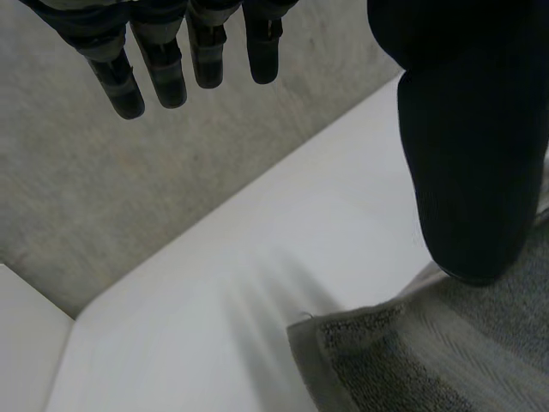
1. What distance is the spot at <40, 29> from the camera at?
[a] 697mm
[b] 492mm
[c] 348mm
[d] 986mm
[b] 492mm
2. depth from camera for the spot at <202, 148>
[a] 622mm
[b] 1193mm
[a] 622mm
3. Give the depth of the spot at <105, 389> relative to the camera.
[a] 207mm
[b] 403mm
[b] 403mm
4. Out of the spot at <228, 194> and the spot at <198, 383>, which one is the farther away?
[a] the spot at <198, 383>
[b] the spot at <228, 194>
[b] the spot at <228, 194>
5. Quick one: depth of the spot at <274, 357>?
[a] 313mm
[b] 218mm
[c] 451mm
[a] 313mm
